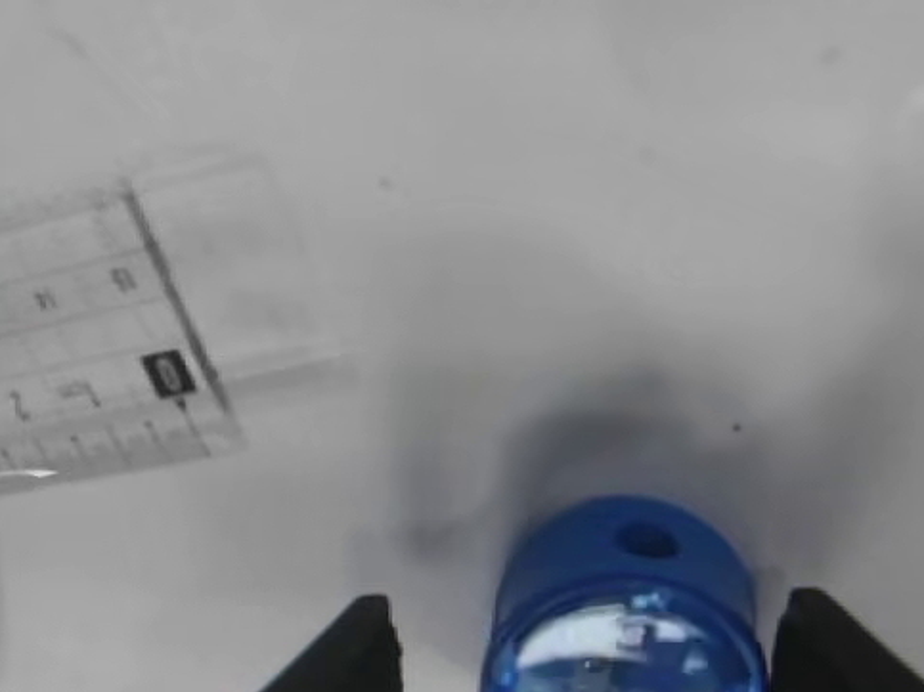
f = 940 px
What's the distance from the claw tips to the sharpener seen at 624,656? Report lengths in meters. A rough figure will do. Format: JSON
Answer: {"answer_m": 0.01}
